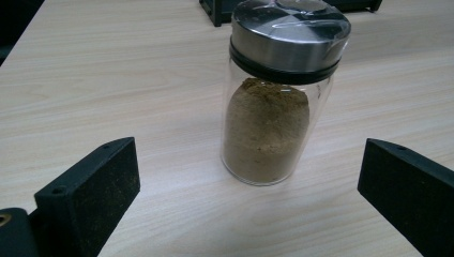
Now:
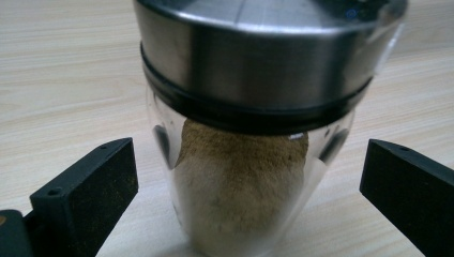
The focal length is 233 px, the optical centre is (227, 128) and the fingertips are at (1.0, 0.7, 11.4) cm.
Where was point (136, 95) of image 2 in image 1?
[179, 84]
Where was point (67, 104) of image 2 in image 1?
[128, 89]
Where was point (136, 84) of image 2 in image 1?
[177, 75]
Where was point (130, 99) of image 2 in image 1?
[174, 86]
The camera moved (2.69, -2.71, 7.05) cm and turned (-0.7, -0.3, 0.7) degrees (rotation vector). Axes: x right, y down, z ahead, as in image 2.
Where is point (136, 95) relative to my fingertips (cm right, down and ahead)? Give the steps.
Match in image 1: (179, 84)
Lens distortion: small
Without the rotation = (179, 84) rotated by (0.7, 0.3, -0.7) degrees = (180, 82)
Parallax in x = 180 − 136 = 44 px
Pixels from centre = 180 − 227 = -47 px
Depth = (focal length × move right − pixels from centre × move ahead) / parallax = (233 × 2.69 − (-47) × 7.05) / 44 = (626.77 − (-331.35)) / 44 = 958.12 / 44 = 21.8 cm
Right of the camera = (x − centre x) × depth / focal length = (136 − 227) × 21.8 / 233 = -8.5 cm
Down from the camera = (y − centre y) × depth / focal length = (95 − 128) × 21.8 / 233 = -3.1 cm
Offset = (right, down, depth) − fingertips = (-8.5, -3.1, 21.8) − (1.0, 0.7, 11.4) = (-9.5, -3.8, 10.4) cm
Would closing now pinch that exact spot? no
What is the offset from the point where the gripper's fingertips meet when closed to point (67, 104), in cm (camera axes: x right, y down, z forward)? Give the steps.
Match in image 1: (128, 89)
Lens distortion: small
Without the rotation = (128, 89) rotated by (0.7, 0.3, -0.7) degrees = (129, 87)
Parallax in x = 129 − 67 = 62 px
Pixels from centre = 129 − 227 = -98 px
Depth = (focal length × move right − pixels from centre × move ahead) / parallax = (233 × 2.69 − (-98) × 7.05) / 62 = (626.77 − (-690.9)) / 62 = 1317.67 / 62 = 21.3 cm
Right of the camera = (x − centre x) × depth / focal length = (67 − 227) × 21.3 / 233 = -14.6 cm
Down from the camera = (y − centre y) × depth / focal length = (104 − 128) × 21.3 / 233 = -2.2 cm
Offset = (right, down, depth) − fingertips = (-14.6, -2.2, 21.3) − (1.0, 0.7, 11.4) = (-15.6, -2.9, 9.9) cm
Would closing now pinch that exact spot? no
